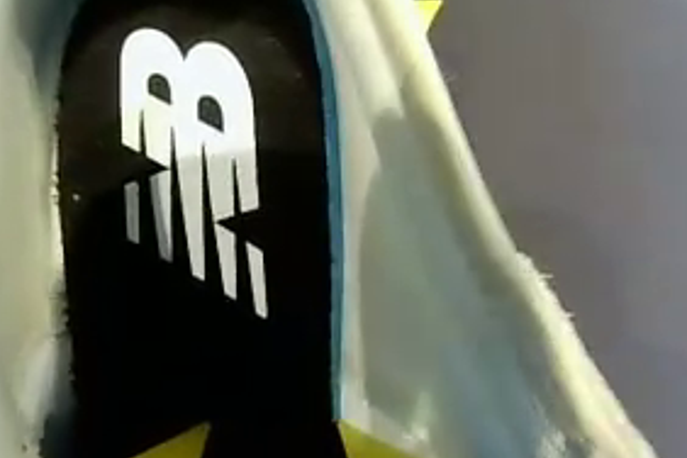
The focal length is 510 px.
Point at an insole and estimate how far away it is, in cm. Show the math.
Position in the image: (191, 103)
Edge pixels: (69, 327), (329, 308)
Apparent size = √((329 - 69)² + (327 - 308)²) = 261 px
Actual size ≈ 5.3 cm
Depth = focal length · actual size / apparent size = 510 · 5.3 / 261 = 10.4 cm
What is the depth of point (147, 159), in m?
0.10
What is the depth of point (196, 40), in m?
0.10
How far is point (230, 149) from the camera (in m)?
0.10
